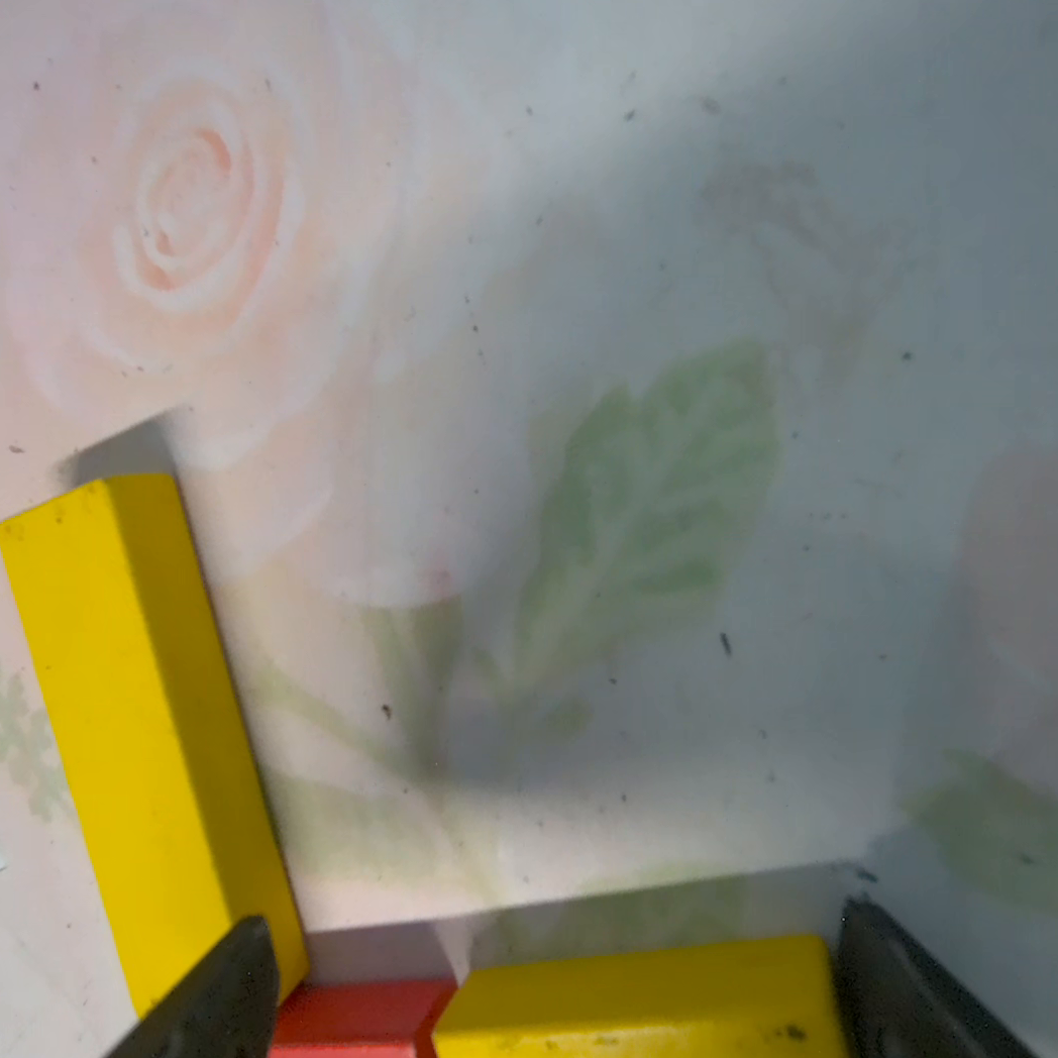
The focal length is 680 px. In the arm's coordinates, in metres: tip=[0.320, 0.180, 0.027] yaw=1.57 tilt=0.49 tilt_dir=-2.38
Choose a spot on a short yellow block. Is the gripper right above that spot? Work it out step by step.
Short yellow block: at (630, 1024)
Spot straight below the gripper: (569, 872)
Offset right in the image ≈ 0.014 m
Offset up in the image ≈ -0.009 m
Image right, in the arm's axes = (cos(yaw), sin(yaw)) = (cos(1.57), sin(1.57)) = (0.001, 1.000)
Image up, in the arm's axes = (-sin(yaw), cos(yaw)) = (-1.000, 0.001)
Move = offset right × image right + offset up × image up = 0.014 × (0.001, 1.000) + (-0.009) × (-1.000, 0.001) = (0.009, 0.014) m
New position = tip + move = (0.320, 0.180) + (0.009, 0.014) = (0.329, 0.194) m
Length of the move = √(0.009² + 0.014²) = 0.017 m
Lined up (within 0.02 m)? 0.017 < 0.02, so yes
